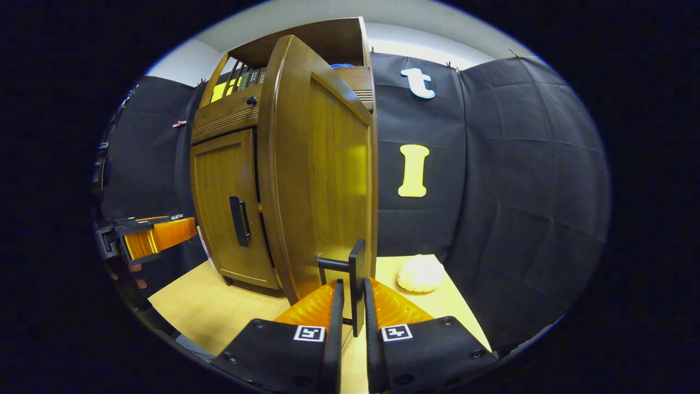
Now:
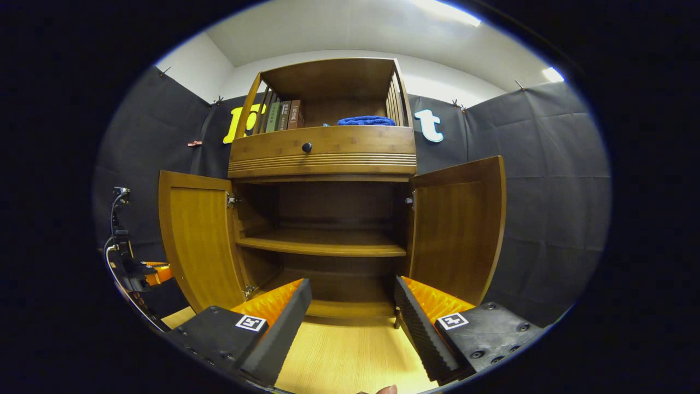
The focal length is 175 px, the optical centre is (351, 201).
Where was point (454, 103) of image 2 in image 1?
[447, 64]
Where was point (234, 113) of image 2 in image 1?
[215, 90]
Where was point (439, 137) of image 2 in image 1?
[431, 93]
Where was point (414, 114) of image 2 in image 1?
[400, 71]
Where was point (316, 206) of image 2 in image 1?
hidden
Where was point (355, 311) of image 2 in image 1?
hidden
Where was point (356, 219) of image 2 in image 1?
hidden
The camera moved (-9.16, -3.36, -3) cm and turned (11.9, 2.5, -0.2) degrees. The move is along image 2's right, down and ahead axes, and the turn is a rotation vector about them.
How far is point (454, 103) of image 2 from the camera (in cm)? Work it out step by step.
Match in image 1: (447, 64)
Lens distortion: too large to triangulate
Depth ≈ 58.9 cm
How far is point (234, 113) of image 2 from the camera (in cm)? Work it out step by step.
Match in image 1: (215, 90)
Lens distortion: too large to triangulate
Depth ≈ 46.5 cm
